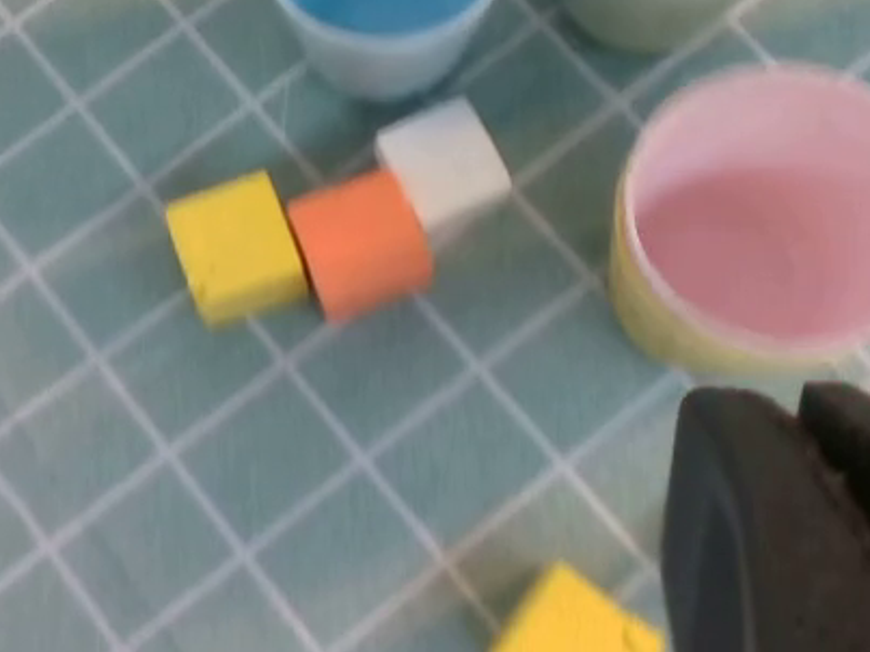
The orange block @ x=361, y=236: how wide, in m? Something like 0.038 meters.
